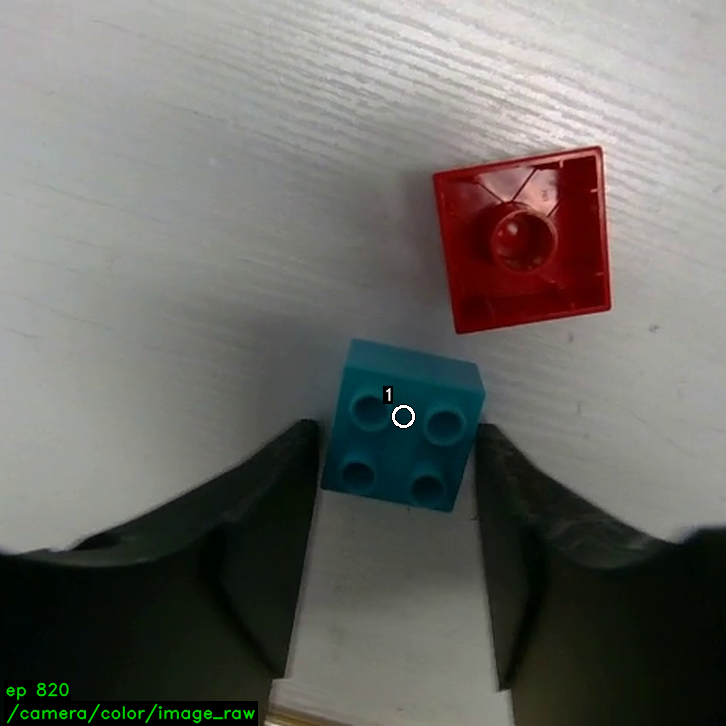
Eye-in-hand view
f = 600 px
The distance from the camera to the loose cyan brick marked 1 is 130 mm.
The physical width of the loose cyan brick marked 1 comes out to 31 mm.
